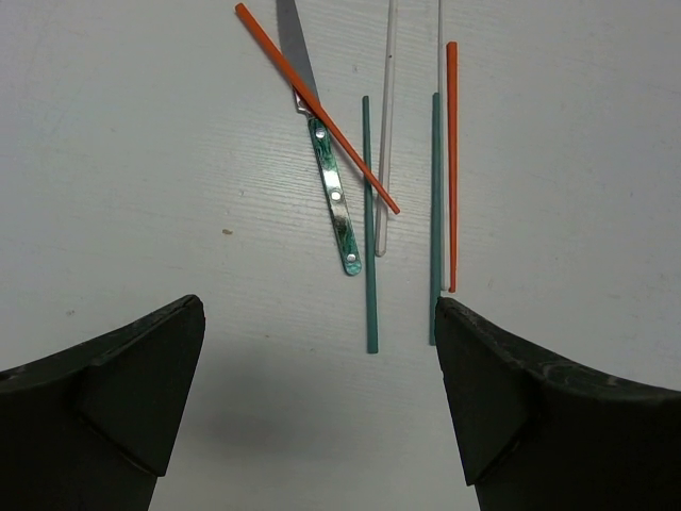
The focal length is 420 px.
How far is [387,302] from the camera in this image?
0.31 meters

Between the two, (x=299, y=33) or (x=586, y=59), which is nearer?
(x=299, y=33)

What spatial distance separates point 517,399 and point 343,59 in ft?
0.94

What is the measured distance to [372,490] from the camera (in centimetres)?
30.4

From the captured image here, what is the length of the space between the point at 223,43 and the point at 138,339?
0.867 ft

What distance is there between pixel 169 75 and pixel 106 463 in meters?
0.28

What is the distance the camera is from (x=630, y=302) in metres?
0.33

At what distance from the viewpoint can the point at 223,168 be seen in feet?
0.97

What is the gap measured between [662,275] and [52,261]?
45.8 centimetres

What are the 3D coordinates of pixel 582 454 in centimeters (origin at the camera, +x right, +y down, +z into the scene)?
(3.7, 2.9, 6.1)

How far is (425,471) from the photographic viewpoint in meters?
0.31

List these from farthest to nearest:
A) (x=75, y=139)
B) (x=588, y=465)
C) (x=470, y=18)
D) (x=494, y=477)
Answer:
(x=470, y=18) → (x=75, y=139) → (x=494, y=477) → (x=588, y=465)

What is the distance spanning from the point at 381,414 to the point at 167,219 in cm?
20.8

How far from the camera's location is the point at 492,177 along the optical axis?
1.039 feet

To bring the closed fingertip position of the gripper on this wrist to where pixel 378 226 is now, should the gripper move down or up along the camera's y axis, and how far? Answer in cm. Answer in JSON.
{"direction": "up", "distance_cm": 4.1}

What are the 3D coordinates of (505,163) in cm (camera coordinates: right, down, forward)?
(13.3, -7.3, 31.8)

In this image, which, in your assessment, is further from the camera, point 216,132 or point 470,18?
point 470,18

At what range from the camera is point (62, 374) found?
78 millimetres

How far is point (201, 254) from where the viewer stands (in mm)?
294

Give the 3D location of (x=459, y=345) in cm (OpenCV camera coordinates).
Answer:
(3.7, 2.5, 12.0)

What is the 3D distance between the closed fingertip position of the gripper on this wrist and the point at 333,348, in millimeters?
161

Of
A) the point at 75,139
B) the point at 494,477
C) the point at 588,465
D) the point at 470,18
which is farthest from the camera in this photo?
the point at 470,18

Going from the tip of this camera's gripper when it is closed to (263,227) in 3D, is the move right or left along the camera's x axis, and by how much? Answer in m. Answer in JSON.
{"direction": "left", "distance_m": 0.044}

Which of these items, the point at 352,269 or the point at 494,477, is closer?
the point at 494,477

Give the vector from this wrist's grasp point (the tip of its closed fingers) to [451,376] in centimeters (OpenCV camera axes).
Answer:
(4.2, 1.9, -2.2)

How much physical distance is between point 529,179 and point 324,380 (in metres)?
0.22

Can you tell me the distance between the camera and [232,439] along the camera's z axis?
29.5cm
